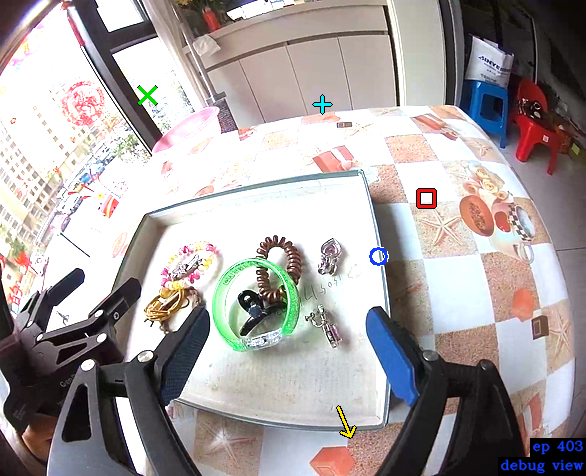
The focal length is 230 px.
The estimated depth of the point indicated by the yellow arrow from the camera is 0.115 metres.
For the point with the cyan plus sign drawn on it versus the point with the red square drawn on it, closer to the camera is the point with the red square drawn on it.
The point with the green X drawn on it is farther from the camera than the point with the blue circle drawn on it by 0.709 metres.
